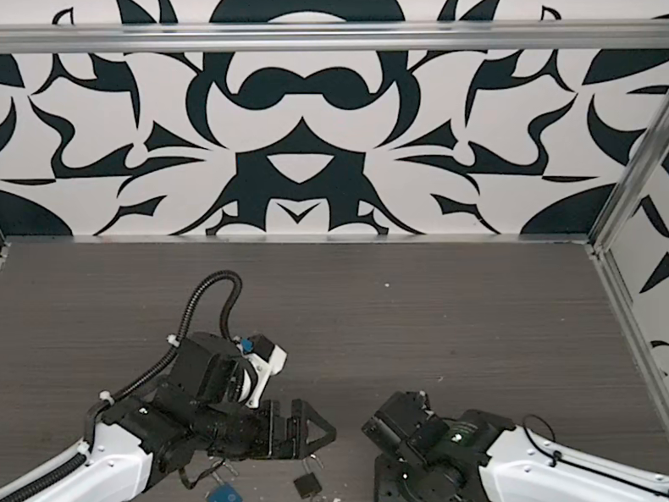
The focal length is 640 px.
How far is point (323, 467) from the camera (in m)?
0.945
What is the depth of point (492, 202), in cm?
123.5
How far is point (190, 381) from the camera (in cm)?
65.4
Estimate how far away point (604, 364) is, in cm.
107.1
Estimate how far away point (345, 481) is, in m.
0.932
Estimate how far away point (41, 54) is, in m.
0.991
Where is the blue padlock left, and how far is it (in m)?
(223, 499), 0.903 m
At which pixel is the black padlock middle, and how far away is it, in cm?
(307, 484), 92.6 cm
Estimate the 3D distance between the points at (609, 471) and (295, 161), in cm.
79.0
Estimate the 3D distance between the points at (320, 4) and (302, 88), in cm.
13.7
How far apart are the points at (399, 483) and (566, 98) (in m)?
0.715
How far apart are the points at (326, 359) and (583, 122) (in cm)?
60.0
